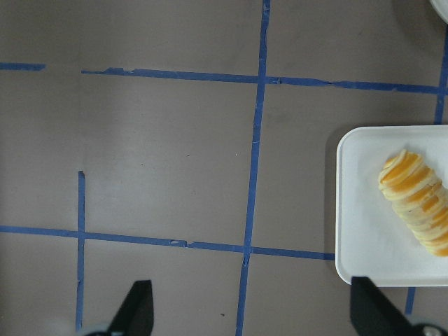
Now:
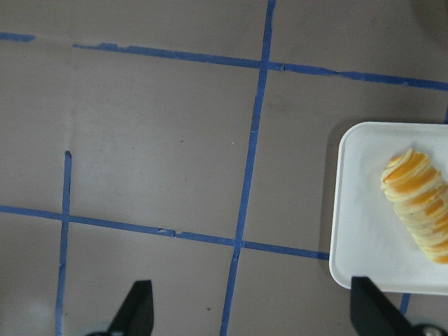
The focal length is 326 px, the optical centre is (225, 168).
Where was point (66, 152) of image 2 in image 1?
[80, 172]
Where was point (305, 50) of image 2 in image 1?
[299, 63]
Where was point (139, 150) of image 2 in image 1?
[148, 166]
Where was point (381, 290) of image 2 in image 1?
[385, 287]
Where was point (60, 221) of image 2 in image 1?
[76, 238]
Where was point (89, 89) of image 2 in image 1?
[99, 112]
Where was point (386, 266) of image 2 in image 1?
[390, 262]
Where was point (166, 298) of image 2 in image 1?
[182, 307]
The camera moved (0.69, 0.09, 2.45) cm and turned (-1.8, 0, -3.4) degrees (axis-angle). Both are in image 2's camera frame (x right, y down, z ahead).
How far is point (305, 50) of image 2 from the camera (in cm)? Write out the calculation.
In image 1: (299, 63)
Lens distortion: small
Without the rotation = (299, 63) rotated by (1.8, 0, 3.4) degrees = (306, 56)
Disparity in y = 56 − 50 = 6 px, too small to triangulate
Depth ≈ 40.3 cm
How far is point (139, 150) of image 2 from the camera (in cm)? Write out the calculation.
In image 1: (148, 166)
Lens distortion: small
Without the rotation = (148, 166) rotated by (1.8, 0, 3.4) degrees = (148, 151)
Disparity in x = 148 − 139 = 9 px, too small to triangulate
Depth ≈ 43.6 cm
